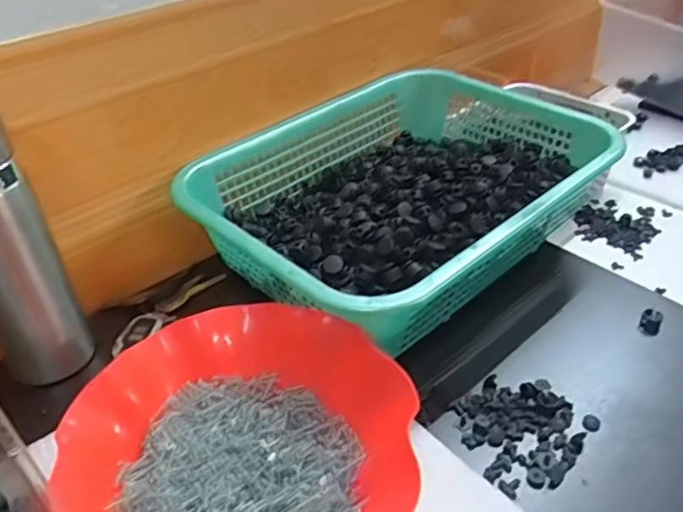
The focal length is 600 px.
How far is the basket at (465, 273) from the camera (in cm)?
60.9
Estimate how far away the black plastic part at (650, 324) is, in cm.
52.7
